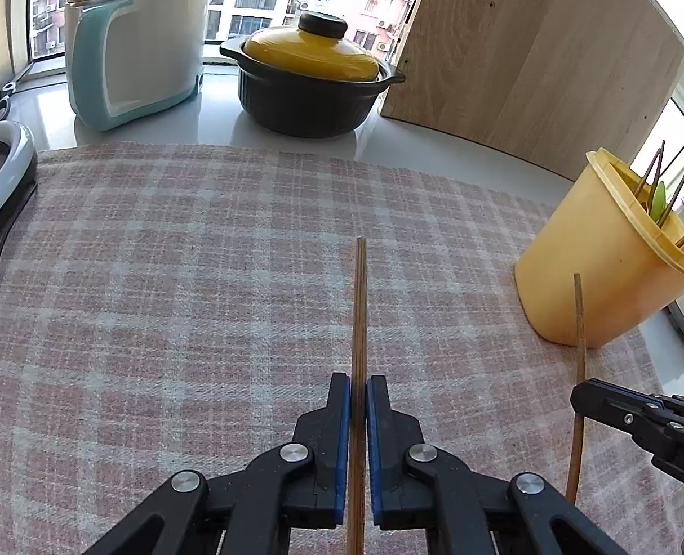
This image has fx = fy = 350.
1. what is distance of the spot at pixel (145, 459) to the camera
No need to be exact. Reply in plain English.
The spot at pixel (145, 459) is at a depth of 14 centimetres.
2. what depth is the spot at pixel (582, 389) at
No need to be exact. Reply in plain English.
The spot at pixel (582, 389) lies at roughly 14 centimetres from the camera.
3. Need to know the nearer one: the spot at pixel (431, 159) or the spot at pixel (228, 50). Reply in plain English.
In this photo, of the spot at pixel (431, 159) and the spot at pixel (228, 50), the one closer to the camera is the spot at pixel (228, 50).
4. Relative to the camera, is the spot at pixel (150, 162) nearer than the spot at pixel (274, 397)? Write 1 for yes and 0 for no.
0
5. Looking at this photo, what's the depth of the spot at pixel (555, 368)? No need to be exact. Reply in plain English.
The z-distance from the camera to the spot at pixel (555, 368) is 24 centimetres.
